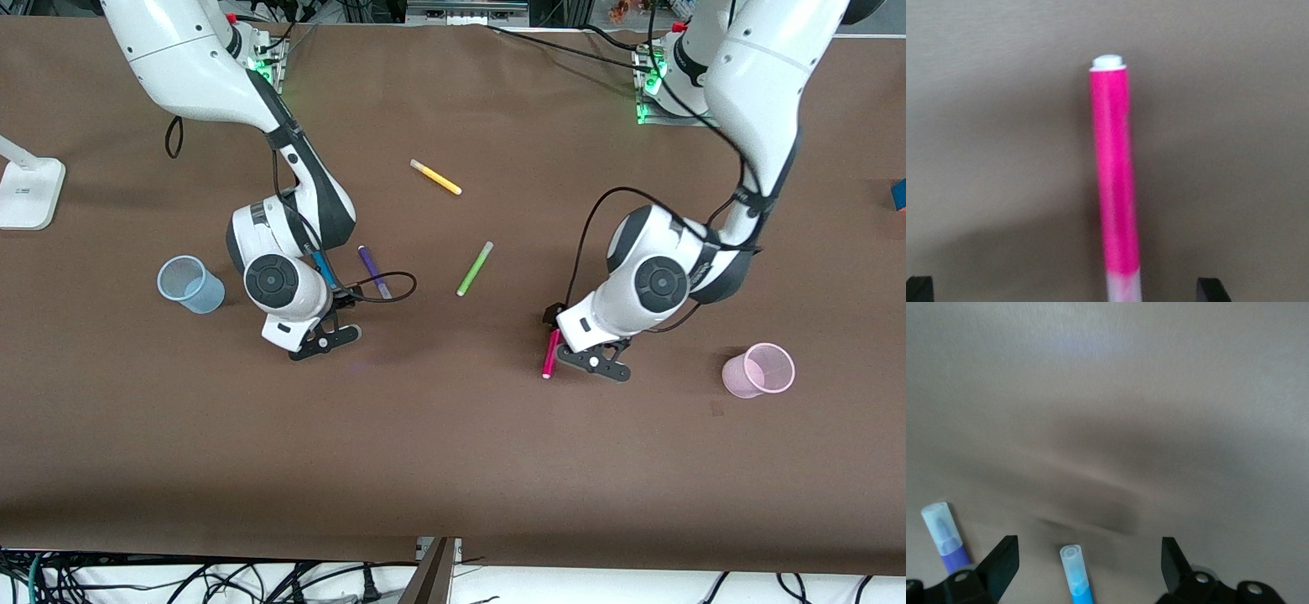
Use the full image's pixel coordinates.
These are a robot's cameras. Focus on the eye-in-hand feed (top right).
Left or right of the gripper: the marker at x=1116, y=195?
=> Right
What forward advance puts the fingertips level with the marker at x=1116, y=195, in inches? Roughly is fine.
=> About 1 inch
